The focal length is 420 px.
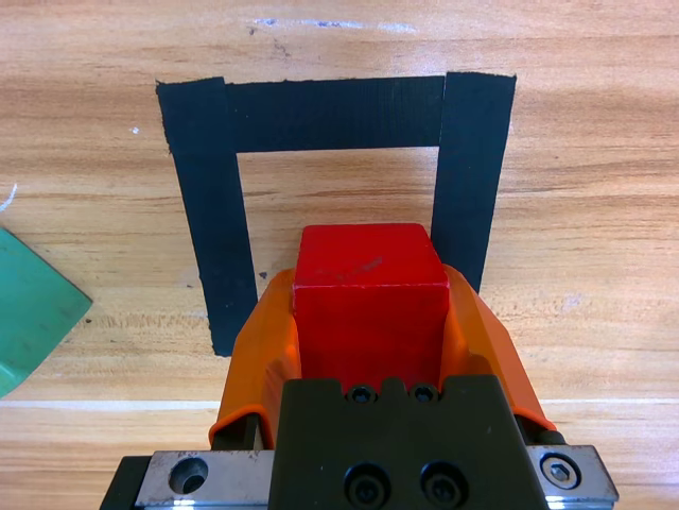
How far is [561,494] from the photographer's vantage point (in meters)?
0.068

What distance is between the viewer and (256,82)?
119 mm

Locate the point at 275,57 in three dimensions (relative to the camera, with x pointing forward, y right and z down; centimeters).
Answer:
(11.5, -1.8, -5.6)

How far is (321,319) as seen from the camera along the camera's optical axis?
109mm

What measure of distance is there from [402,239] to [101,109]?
0.098 metres

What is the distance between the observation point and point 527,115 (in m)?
0.122

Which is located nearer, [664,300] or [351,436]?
[351,436]

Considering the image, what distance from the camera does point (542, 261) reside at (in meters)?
0.146

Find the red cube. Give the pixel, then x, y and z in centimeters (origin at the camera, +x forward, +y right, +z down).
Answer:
[370,303], at (10.7, 0.8, 1.1)

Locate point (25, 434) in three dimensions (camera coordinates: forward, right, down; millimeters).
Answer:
(197, -149, 84)

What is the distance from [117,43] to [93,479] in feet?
0.693

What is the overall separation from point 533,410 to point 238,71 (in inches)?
4.44

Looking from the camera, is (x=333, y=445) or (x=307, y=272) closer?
(x=333, y=445)

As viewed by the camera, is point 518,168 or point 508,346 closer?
point 508,346

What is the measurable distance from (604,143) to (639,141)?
0.010 m

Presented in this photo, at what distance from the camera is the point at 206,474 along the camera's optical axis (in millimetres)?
76

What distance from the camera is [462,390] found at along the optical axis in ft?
0.255

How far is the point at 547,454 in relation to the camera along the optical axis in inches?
2.91
